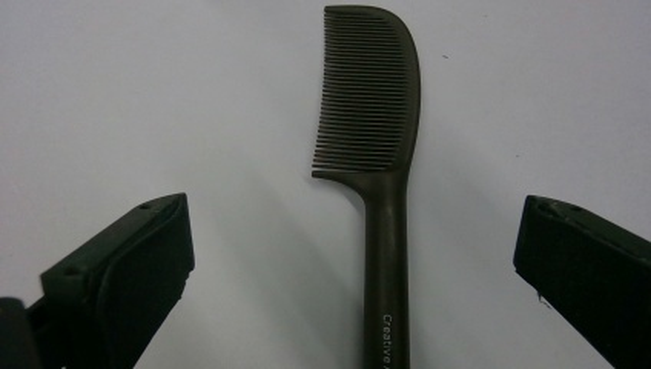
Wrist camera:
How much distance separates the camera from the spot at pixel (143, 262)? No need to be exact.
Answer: Roughly 6 cm.
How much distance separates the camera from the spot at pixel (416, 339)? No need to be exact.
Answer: Roughly 15 cm.
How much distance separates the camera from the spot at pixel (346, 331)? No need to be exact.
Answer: Roughly 15 cm.
